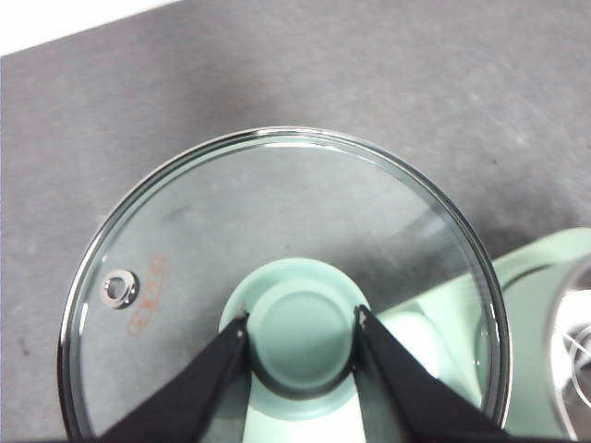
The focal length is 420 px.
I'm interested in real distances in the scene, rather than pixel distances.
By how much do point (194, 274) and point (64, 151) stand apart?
0.17 meters

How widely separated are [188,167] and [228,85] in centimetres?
29.4

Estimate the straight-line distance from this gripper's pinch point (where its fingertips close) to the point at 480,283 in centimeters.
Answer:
7.1

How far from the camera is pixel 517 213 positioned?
0.40 meters

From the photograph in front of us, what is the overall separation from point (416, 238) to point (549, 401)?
188mm

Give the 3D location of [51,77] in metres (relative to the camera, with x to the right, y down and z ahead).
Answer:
(-0.246, -0.142, 0.412)

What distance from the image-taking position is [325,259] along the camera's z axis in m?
0.38

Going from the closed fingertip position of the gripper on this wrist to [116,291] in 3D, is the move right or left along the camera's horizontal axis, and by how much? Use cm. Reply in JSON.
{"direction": "left", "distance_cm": 6.4}

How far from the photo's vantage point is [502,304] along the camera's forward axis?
0.495 feet

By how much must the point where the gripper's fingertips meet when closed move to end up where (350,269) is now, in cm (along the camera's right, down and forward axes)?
(4.3, 1.3, 25.7)

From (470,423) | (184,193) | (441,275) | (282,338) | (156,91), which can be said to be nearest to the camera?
(470,423)

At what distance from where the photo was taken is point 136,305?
0.490ft

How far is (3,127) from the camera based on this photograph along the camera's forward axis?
1.296ft

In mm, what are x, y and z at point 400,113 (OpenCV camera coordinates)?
(99, -111, 427)

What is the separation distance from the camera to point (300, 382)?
0.335 ft

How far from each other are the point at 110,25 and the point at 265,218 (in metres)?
0.26

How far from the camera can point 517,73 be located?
1.470 feet

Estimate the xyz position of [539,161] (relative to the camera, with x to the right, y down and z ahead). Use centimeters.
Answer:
(23.7, -6.0, 42.1)

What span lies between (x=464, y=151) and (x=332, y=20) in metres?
0.20

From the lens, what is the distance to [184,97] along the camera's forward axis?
416 millimetres

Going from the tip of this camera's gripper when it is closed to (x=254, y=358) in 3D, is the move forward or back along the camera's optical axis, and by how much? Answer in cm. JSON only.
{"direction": "back", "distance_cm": 1.9}

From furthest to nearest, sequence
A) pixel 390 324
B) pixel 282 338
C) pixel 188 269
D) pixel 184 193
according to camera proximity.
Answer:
pixel 188 269 > pixel 390 324 > pixel 184 193 > pixel 282 338

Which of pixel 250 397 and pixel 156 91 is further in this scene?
pixel 156 91

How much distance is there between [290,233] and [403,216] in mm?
108

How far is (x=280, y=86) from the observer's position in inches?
16.79

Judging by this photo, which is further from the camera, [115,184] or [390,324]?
[115,184]
